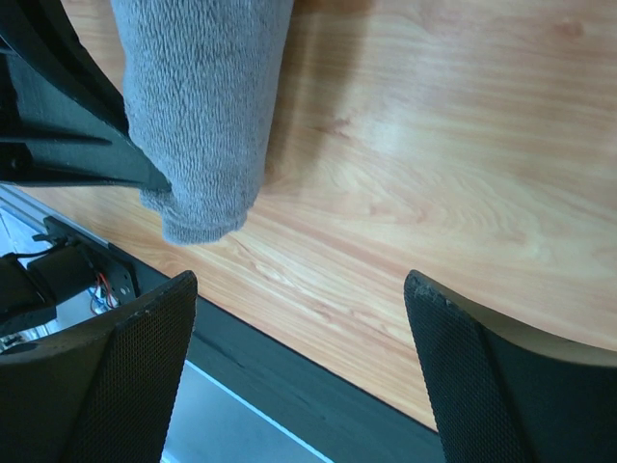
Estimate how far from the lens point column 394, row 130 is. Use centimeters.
From the viewpoint of this photo, point column 394, row 130 is 19.2 cm away.
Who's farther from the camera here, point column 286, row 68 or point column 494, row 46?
Looking at point column 286, row 68 and point column 494, row 46, the one further back is point column 286, row 68.
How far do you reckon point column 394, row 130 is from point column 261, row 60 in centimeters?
From point column 394, row 130 to point column 261, row 60 it is 7.6 cm.
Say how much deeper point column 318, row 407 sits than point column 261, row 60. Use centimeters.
The additional distance from the camera to point column 318, row 407, beyond point column 261, row 60, is 18.1 cm.
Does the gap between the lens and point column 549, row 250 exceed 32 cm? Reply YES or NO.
NO
